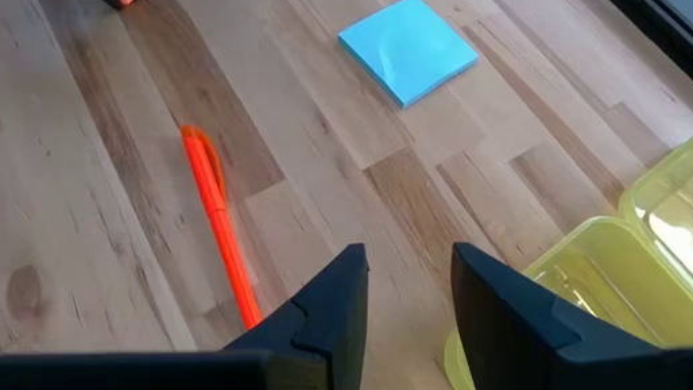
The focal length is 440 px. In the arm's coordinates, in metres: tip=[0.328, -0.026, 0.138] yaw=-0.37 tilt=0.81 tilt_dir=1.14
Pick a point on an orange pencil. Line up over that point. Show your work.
Orange pencil: pixel (205, 162)
Going straight down, the gripper lands at: (376, 335)
Gap right in the picture ≈ -0.106 m
Gap up in the picture ≈ 0.098 m
Picture right, in the arm's axes = (cos(yaw), sin(yaw)) = (cos(-0.37), sin(-0.37)) = (0.932, -0.362)
Picture up, in the arm's axes = (-sin(yaw), cos(yaw)) = (0.362, 0.932)
Move = gap right × picture right + gap up × picture up = -0.106 × (0.932, -0.362) + 0.098 × (0.362, 0.932) = (-0.063, 0.130) m
Goal = tip + move = (0.328, -0.026) + (-0.063, 0.130) = (0.265, 0.104) m
Distance to move = √((-0.063)² + 0.130²) = 0.144 m
Lined up before moving (within 0.02 m)? 0.144 ≥ 0.02, so no
